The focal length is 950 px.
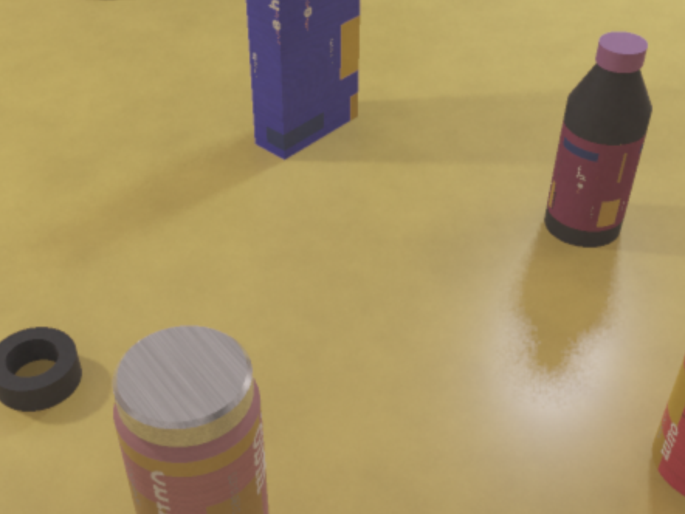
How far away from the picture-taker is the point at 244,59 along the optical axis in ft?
2.91

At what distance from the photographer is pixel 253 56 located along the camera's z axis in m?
0.72

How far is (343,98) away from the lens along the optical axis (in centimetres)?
78.3

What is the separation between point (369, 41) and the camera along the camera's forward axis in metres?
0.92

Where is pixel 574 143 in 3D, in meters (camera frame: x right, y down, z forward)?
(0.154, -0.076, 0.638)

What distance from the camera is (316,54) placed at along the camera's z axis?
73.2 centimetres

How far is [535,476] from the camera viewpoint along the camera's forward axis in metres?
0.53

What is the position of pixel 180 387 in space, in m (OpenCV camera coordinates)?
(-0.065, 0.053, 0.377)

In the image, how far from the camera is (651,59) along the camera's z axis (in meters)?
0.89

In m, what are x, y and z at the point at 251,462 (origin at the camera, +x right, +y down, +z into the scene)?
(-0.039, 0.087, 0.399)

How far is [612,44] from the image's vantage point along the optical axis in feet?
1.99

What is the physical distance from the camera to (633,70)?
23.80 inches
